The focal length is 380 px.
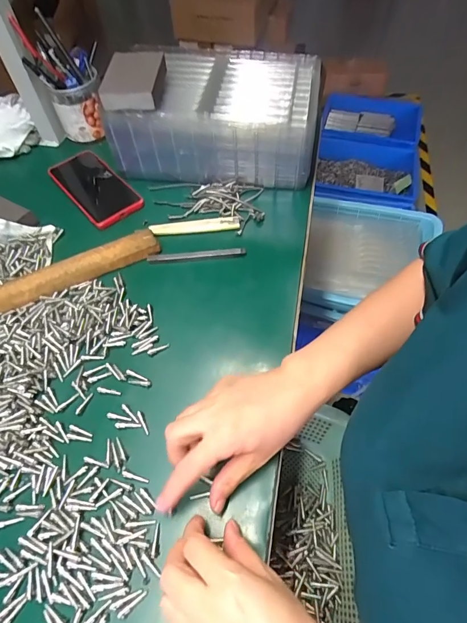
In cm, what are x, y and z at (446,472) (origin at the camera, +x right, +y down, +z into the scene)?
(10.7, 8.2, 19.0)

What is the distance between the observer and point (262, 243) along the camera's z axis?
1.645 ft

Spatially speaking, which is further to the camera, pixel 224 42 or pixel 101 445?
pixel 224 42

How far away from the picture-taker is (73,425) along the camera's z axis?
1.195ft

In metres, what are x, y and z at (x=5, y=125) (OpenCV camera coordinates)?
(-0.372, -0.304, 0.614)

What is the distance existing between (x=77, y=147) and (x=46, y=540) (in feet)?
1.83

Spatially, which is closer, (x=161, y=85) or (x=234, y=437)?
(x=234, y=437)

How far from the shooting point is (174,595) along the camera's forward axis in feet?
0.84

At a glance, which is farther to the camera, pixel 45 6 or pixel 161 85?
pixel 45 6

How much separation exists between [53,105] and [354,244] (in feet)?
2.08

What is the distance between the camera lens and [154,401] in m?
0.38

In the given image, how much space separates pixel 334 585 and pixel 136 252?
0.42 m

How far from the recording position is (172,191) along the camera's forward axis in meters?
0.55

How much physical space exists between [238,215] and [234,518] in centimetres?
36.4

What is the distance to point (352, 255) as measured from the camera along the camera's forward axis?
81.9 centimetres

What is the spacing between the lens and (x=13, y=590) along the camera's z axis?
0.959 feet

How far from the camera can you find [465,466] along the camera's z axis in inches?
7.27

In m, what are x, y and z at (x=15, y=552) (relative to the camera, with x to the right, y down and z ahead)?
(-0.179, 0.198, 0.308)

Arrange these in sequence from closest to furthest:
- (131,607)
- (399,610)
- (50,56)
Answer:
1. (399,610)
2. (131,607)
3. (50,56)

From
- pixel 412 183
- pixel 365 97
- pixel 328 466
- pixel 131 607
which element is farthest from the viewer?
pixel 365 97

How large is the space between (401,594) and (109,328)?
34.5cm

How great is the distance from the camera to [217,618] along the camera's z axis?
0.23 metres
